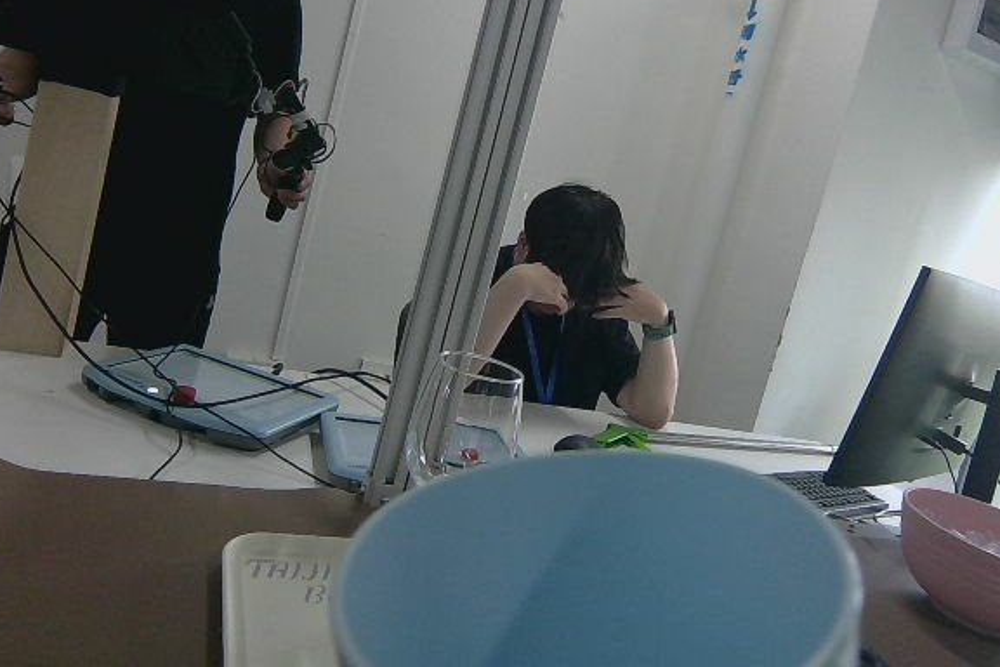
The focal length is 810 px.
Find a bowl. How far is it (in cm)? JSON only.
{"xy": [992, 570], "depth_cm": 78.2}
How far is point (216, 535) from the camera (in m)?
0.629
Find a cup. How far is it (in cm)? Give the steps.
Pixel: (464, 424)
Endpoints: (412, 415), (519, 424)
Apparent size = √((519 - 412)² + (424 - 415)²) = 107 px
Real size ≈ 7.4 cm
Depth = focal length · real size / apparent size = 810 · 7.4 / 107 = 56.0 cm
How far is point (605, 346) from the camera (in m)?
1.669
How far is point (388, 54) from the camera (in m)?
2.549
